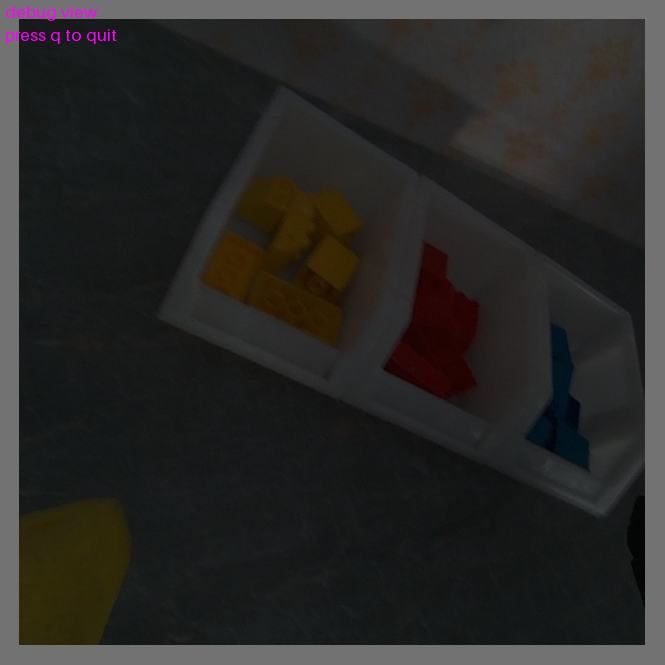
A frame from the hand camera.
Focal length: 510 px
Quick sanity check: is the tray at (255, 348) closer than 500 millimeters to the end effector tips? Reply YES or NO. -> YES.
